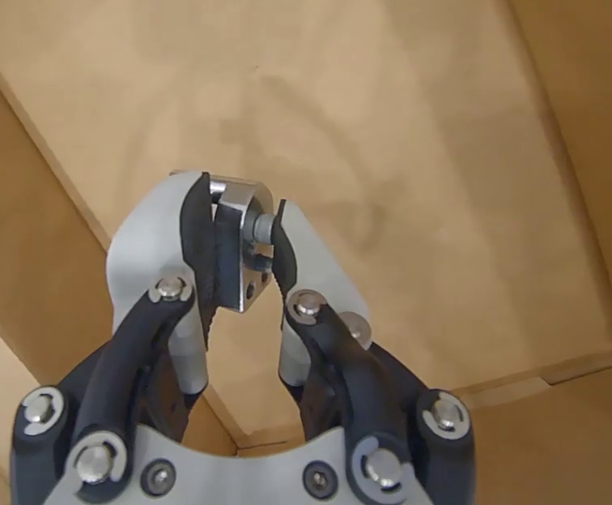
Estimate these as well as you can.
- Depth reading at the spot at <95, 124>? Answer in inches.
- 6.1 in
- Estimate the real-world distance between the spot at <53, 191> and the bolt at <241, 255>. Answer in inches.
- 4.1 in
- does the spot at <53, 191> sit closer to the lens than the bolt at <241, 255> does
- nope
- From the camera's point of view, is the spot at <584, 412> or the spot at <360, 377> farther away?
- the spot at <584, 412>
